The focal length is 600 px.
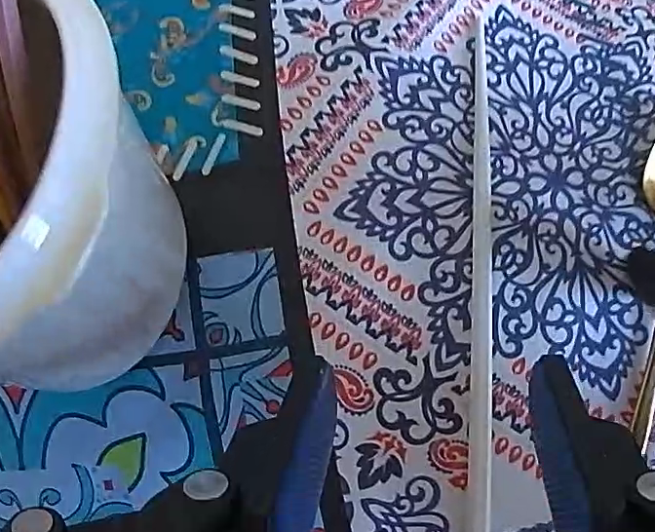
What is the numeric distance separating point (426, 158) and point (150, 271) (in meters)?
0.10

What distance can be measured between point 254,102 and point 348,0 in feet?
0.19

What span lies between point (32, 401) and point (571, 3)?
0.25 m

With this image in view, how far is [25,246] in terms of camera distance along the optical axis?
0.09 meters

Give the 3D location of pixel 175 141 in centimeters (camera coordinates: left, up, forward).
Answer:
(5.2, 4.1, 19.5)

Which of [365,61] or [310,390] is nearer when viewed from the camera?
[310,390]

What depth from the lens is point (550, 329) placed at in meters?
0.18

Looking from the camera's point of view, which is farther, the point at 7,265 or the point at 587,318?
the point at 587,318

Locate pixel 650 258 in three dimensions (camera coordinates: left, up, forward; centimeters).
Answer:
(-10.0, 0.1, 16.7)

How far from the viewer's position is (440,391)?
0.17 metres

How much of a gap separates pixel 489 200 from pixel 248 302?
3.27 inches

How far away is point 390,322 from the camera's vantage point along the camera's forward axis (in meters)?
0.18

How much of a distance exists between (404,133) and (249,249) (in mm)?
64

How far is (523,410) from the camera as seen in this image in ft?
0.57

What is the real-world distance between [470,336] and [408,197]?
0.05 m

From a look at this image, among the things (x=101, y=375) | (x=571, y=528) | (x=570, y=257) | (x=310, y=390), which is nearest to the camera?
(x=571, y=528)

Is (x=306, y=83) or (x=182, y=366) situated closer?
(x=182, y=366)

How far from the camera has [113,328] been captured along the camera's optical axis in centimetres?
14.1

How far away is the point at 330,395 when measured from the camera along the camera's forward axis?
11.9cm

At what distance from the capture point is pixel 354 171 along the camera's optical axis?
0.632ft

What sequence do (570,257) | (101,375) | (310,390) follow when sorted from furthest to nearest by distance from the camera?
(570,257) → (101,375) → (310,390)

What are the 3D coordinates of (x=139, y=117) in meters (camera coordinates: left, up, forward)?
(0.066, 0.050, 0.197)

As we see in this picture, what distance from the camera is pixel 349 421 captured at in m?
0.17
